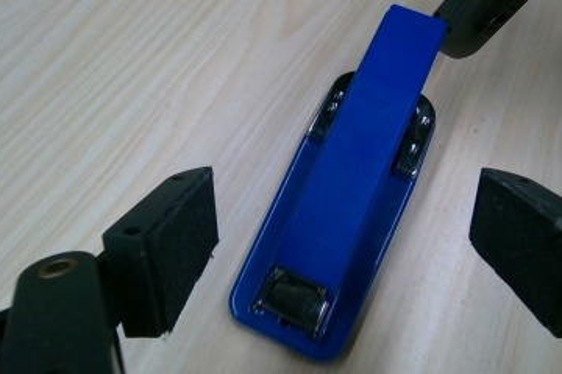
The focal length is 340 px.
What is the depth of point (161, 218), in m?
0.071
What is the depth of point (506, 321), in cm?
14.2
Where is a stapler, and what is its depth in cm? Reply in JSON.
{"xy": [358, 187], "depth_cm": 11.7}
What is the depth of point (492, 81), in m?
0.198
